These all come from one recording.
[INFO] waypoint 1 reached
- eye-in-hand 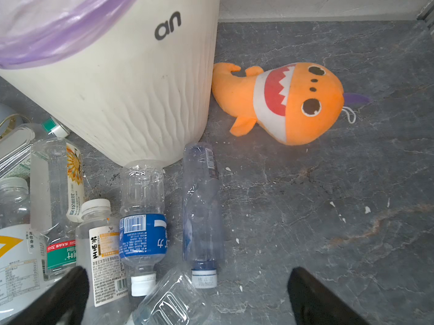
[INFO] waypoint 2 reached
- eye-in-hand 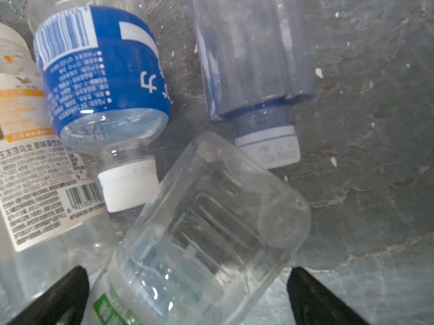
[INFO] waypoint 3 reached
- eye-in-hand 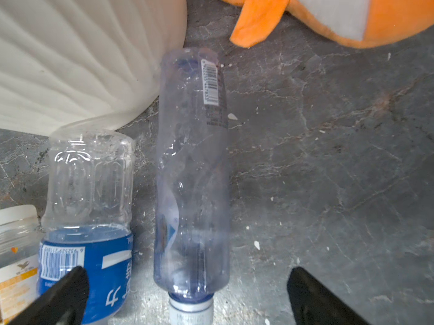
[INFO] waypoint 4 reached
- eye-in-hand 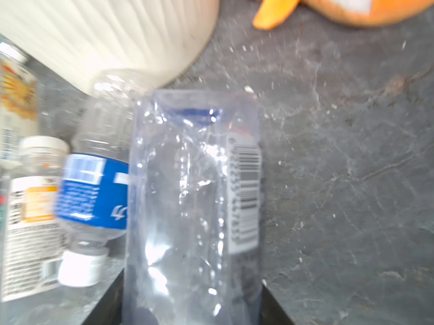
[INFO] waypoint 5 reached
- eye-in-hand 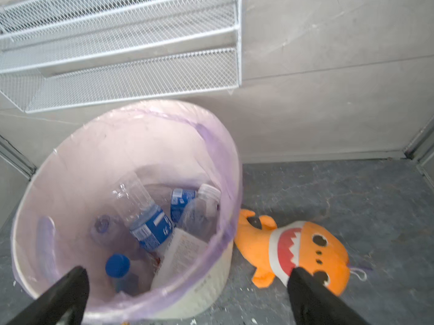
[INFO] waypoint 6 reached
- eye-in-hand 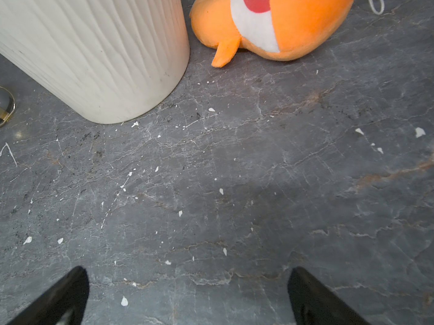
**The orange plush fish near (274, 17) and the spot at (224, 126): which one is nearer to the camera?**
The orange plush fish near (274, 17)

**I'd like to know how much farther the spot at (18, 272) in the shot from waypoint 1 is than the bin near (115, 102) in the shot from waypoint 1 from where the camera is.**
~5.9 centimeters

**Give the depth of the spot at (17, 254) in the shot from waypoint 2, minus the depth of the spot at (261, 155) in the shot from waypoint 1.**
-27.5 centimeters

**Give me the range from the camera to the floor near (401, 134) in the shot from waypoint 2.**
~15.0 centimeters

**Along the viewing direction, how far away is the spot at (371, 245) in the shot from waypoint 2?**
~14.9 centimeters

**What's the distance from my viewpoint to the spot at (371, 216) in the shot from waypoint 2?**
~14.9 centimeters

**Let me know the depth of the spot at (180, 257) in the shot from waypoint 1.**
~29.9 centimeters

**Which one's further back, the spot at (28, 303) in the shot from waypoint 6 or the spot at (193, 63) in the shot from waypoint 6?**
The spot at (193, 63) in the shot from waypoint 6

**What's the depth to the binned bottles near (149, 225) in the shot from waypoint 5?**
~32.9 centimeters

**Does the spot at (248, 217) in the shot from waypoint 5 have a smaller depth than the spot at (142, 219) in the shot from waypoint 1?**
No

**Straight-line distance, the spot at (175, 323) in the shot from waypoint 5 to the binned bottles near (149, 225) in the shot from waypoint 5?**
~20.1 centimeters

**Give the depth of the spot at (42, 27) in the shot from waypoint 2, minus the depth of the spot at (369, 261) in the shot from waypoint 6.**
-10.7 centimeters

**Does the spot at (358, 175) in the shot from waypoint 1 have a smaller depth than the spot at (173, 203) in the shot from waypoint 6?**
No

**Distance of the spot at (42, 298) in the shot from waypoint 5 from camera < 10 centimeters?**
Yes

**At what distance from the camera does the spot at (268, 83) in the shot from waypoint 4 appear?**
~20.9 centimeters

